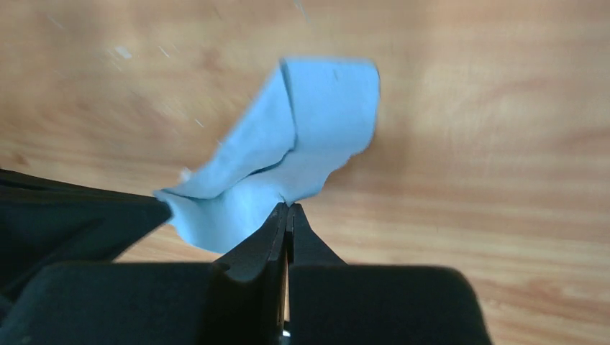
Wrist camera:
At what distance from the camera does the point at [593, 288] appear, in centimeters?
16.4 centimeters
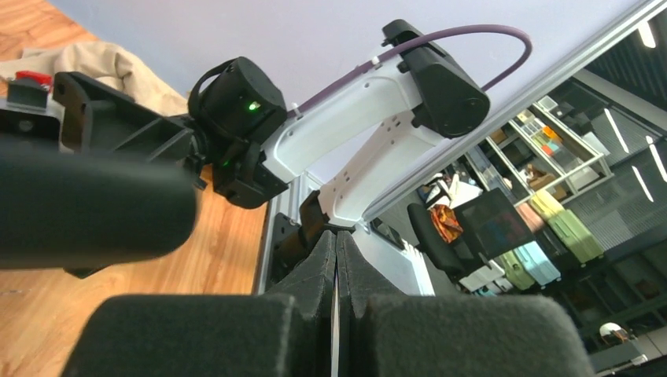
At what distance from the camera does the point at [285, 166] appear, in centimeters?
37.2 centimeters
